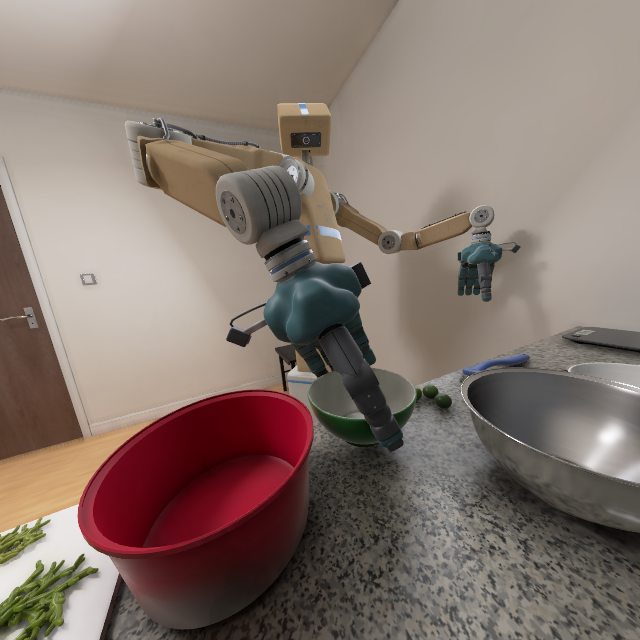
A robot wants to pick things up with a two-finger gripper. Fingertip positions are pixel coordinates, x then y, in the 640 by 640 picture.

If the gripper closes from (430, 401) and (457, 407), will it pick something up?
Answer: Yes

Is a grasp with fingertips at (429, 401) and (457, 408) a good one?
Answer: Yes

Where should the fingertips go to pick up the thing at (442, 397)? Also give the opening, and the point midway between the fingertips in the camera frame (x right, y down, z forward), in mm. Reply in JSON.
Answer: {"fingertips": [[427, 403], [458, 408]], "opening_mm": 49, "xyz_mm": [217, 151, 409]}

